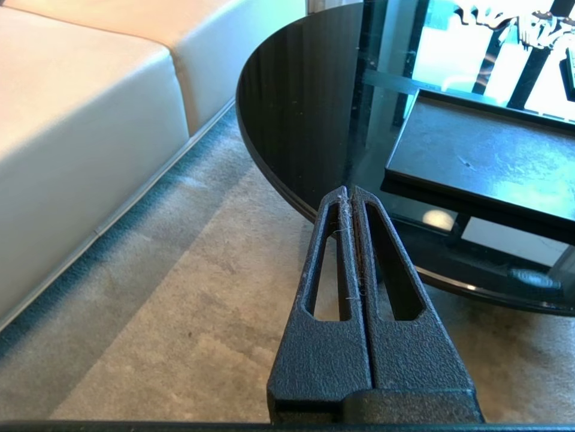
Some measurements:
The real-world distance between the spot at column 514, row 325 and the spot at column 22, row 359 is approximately 1074 millimeters.
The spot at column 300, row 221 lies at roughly 1077 millimeters from the camera.
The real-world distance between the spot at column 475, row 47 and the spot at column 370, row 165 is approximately 515 millimeters.
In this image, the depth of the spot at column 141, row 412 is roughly 750 millimeters.
